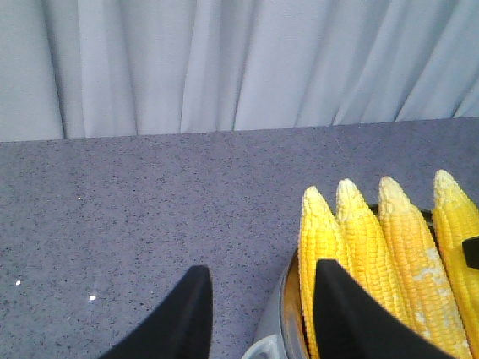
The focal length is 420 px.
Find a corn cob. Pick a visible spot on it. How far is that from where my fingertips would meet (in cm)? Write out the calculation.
Where the fingertips would meet: at (261, 289), depth ~ 12.0 cm
Corn cob: at (431, 303), depth ~ 33.4 cm
Ahead = object depth - fingertip depth = 33.4 - 12.0 = 21.4 cm
Right of the fingertips ~ 13.5 cm
Down from the fingertips ~ 6.4 cm
Total distance = sqrt(ahead**2 + right**2 + down**2) = sqrt(21.4**2 + 13.5**2 + 6.4**2) = 26.1 cm
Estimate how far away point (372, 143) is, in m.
0.707
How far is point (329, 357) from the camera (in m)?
0.104
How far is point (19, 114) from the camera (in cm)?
54.5
